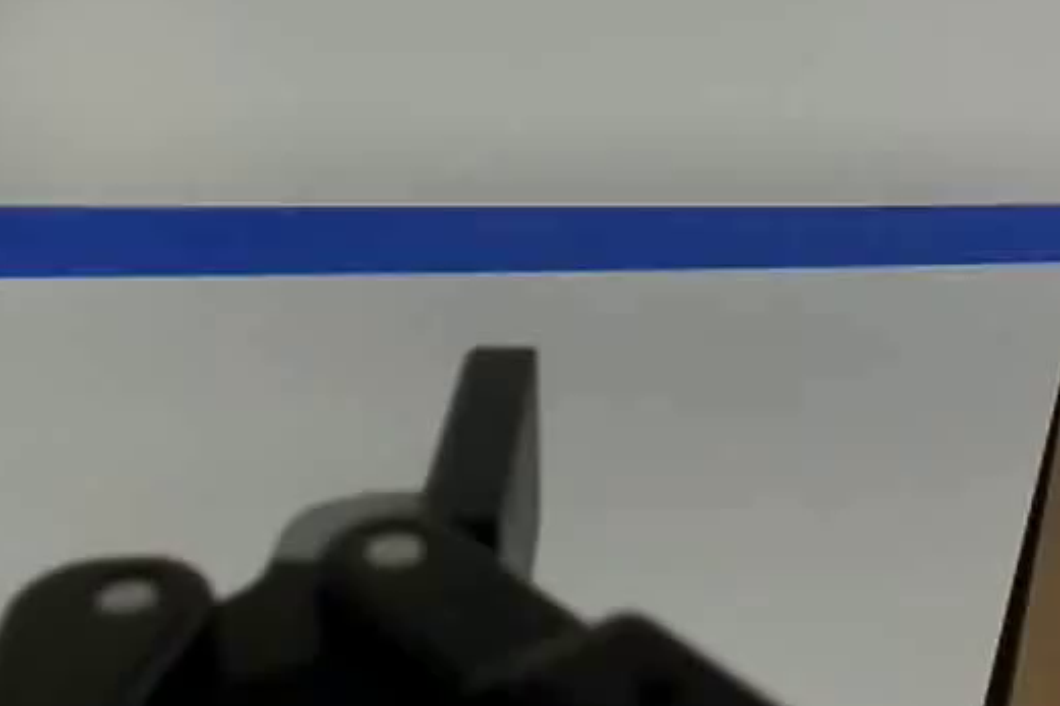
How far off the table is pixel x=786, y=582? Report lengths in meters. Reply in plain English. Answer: Its height is 0.000m.
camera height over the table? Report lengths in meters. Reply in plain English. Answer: The camera is at 0.449m.
